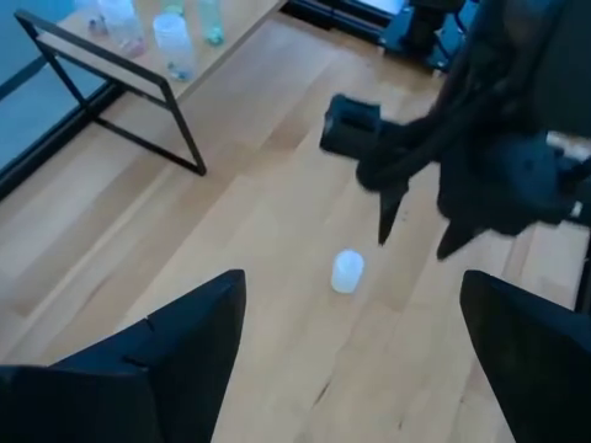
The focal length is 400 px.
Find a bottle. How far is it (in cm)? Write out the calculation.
Position in the image: (346, 271)
Endpoints: (331, 269), (362, 273)
Span in pixels = sqrt((362 - 331)^2 + (273 - 269)^2) = 31 px
True span ≈ 3.5 cm
Depth = focal length * true span / span in pixels = 400 * 3.5 / 31 = 45.2 cm
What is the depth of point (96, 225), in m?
0.513
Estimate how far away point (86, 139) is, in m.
0.577
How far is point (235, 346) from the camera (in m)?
0.102
